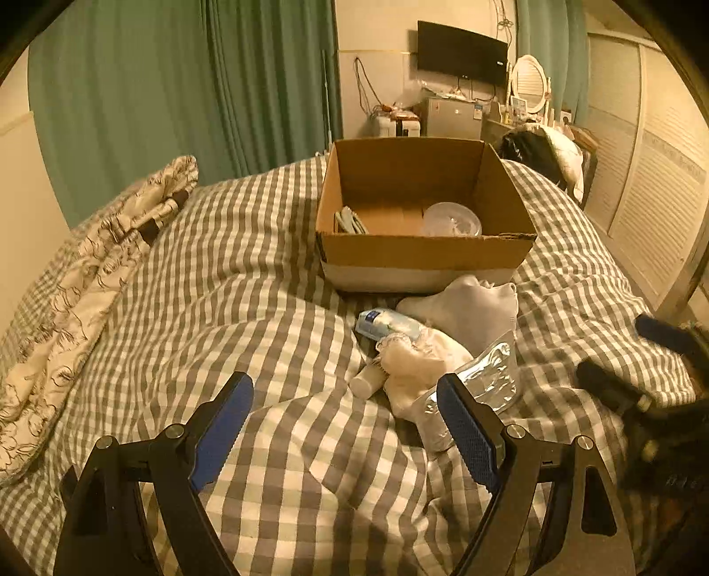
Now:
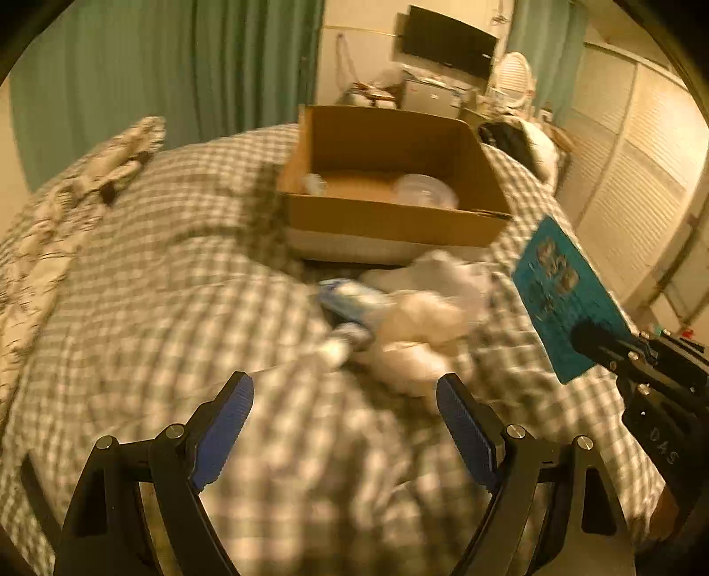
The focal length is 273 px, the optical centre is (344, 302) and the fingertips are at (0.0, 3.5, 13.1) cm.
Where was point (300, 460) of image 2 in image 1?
[339, 476]
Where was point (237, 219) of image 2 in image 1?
[277, 256]
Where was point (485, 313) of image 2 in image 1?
[516, 333]
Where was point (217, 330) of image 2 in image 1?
[263, 362]
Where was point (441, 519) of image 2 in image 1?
[464, 532]
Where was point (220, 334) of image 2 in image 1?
[265, 366]
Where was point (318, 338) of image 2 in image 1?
[356, 366]
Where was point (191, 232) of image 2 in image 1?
[234, 269]
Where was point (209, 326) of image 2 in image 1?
[255, 358]
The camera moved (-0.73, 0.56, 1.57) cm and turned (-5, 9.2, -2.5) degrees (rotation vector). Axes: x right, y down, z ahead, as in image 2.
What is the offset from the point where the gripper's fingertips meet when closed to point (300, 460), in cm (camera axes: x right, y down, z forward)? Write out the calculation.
Match in image 1: (339, 476)
Lens distortion: too large to triangulate
Depth ≈ 11.9 cm
Right of the camera ≈ -2.2 cm
Down from the camera ≈ 7.9 cm
Offset = (right, down, depth) - fingertips = (-2.2, 7.9, 11.9) - (0.0, 3.5, 13.1) = (-2.2, 4.4, -1.2) cm
Would the fingertips close on that exact spot? no
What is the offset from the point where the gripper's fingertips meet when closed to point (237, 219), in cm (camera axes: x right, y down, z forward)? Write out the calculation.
Match in image 1: (277, 256)
Lens distortion: small
Without the rotation = (277, 256) rotated by (5, -9.2, 2.5) degrees = (229, 224)
Parallax in x = 229 - 237 = -8 px, too small to triangulate
Depth ≈ 26.8 cm
Right of the camera ≈ -11.4 cm
Down from the camera ≈ -9.0 cm
Offset = (right, down, depth) - fingertips = (-11.4, -9.0, 26.8) - (0.0, 3.5, 13.1) = (-11.4, -12.5, 13.7) cm
Would the fingertips close on that exact spot? no
